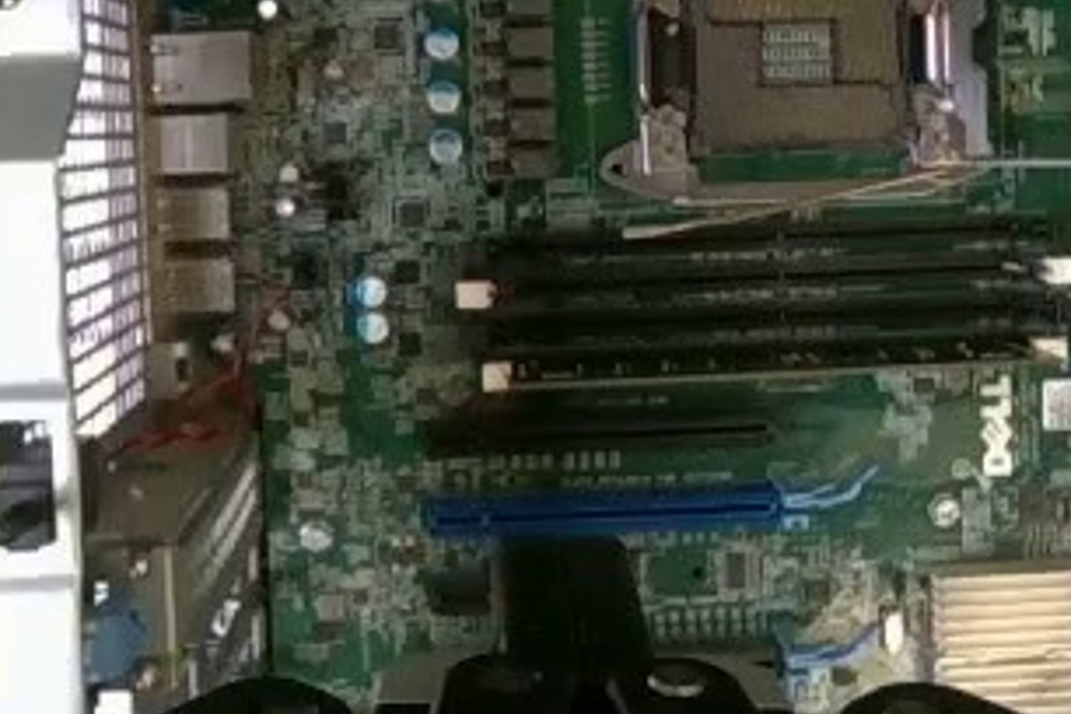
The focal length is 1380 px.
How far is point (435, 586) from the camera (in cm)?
35.7
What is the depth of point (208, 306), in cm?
34.1
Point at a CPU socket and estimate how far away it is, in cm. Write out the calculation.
Pixel: (796, 33)
Edge pixels: (634, 58), (956, 48)
Apparent size = sqrt((956 - 634)**2 + (58 - 48)**2) = 322 px
Real size ~ 8.1 cm
Distance = focal length * real size / apparent size = 1380 * 8.1 / 322 = 34.7 cm
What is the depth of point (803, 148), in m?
0.35
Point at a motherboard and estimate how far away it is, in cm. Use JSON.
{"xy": [750, 141], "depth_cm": 35.3}
